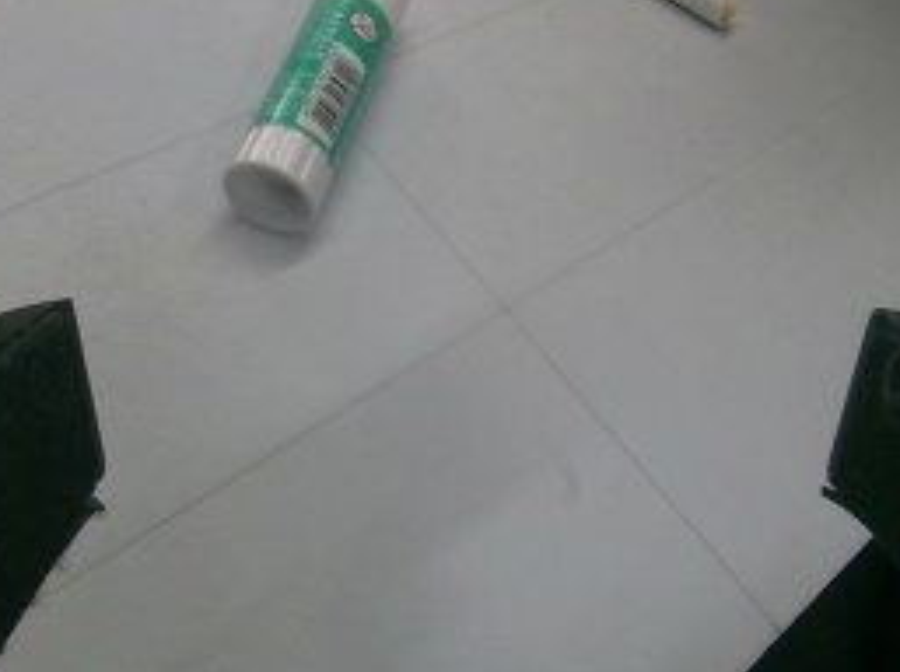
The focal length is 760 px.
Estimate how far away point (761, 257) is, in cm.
23.7
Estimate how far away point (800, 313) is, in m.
0.230
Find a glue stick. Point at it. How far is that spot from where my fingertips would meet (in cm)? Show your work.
Where the fingertips would meet: at (447, 369), depth ≈ 10.8 cm
Glue stick: at (316, 99), depth ≈ 19.7 cm
Forward = object depth - fingertip depth = 19.7 - 10.8 = 8.9 cm
Right of the fingertips ≈ -3.0 cm
Down from the fingertips ≈ -7.4 cm
Total distance = √(forward² + right² + down²) = √(8.9² + (-3.0)² + (-7.4)²) = 12.0 cm
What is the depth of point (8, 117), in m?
0.206
